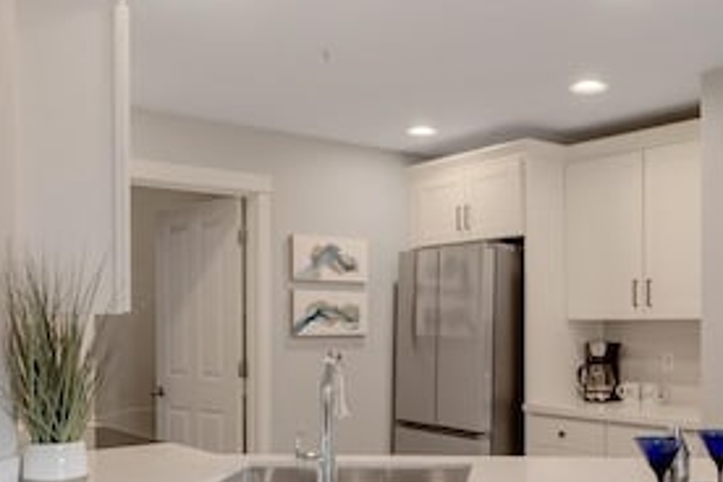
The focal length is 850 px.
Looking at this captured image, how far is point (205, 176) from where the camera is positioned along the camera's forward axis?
4264 millimetres

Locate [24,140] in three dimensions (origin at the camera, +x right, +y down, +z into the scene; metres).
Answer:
(-0.85, -0.25, 2.28)

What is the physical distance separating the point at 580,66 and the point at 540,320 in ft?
4.56

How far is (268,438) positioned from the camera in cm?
433

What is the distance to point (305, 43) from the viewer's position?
10.4 feet

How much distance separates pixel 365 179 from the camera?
487 cm

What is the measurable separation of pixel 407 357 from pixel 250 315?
2.91 ft

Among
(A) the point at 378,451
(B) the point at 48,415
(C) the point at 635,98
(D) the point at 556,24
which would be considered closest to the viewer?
(B) the point at 48,415

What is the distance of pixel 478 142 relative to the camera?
477 centimetres

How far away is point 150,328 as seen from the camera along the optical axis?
541 centimetres

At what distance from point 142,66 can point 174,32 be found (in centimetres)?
45

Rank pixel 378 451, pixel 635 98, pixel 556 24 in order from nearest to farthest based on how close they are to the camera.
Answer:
pixel 556 24
pixel 635 98
pixel 378 451

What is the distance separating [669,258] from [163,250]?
2.77 m

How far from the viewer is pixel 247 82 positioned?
369cm

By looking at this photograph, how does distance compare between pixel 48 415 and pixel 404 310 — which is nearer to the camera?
pixel 48 415

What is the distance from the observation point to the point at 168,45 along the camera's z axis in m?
3.26

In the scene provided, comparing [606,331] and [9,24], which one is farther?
[606,331]

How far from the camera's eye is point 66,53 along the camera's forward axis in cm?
238

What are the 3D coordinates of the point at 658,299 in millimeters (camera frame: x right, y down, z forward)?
(1393, 280, 3886)

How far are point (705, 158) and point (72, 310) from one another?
99.4 inches

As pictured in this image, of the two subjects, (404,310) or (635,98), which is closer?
(635,98)

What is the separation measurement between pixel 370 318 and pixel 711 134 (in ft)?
6.91

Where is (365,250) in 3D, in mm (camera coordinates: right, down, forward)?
(31, 65, 4784)
